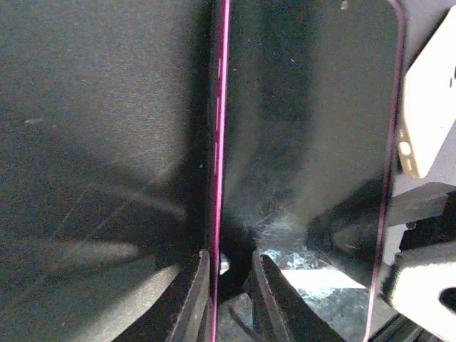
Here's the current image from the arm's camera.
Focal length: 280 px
How far does the TCP still need to travel forward to reach the level of the phone located at (x=428, y=117)?
[A] 0.02 m
[B] 0.04 m
[C] 0.08 m
[D] 0.14 m
Answer:
D
Relative to the gripper, how far over to the left or right is the phone located at (x=428, y=117)?
[A] 0.15 m to the left
[B] 0.15 m to the right
Answer:
B
To point my fingers straight at the phone located at (x=428, y=117), up or down in my image?
[A] up
[B] down
Answer:
A
